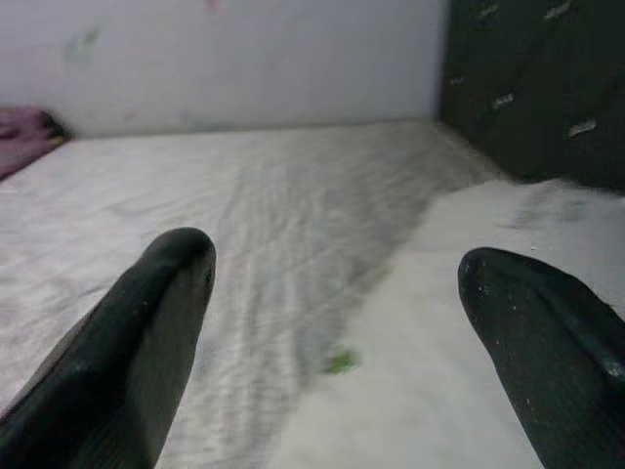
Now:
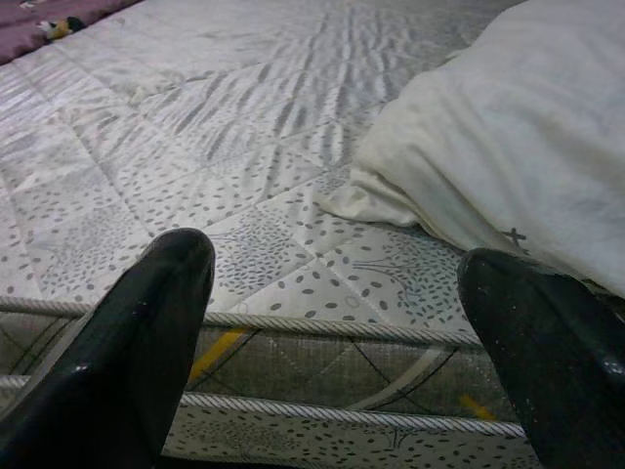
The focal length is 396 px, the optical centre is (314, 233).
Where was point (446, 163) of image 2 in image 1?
out of view
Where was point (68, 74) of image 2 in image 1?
out of view
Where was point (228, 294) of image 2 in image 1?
out of view
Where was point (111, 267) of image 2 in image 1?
out of view
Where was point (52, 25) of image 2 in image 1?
out of view
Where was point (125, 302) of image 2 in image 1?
on the gripper
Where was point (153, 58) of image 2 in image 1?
[49, 252]
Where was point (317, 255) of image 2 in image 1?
out of view
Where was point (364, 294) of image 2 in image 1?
out of view
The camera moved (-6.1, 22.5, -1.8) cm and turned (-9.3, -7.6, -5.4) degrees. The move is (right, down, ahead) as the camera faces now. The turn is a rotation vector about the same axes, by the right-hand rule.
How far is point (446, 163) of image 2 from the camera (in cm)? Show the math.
Match in image 1: out of view, so can't triangulate
Depth ≈ 29.1 cm
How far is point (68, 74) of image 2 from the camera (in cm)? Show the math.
Match in image 1: out of view, so can't triangulate
Depth ≈ 74.5 cm
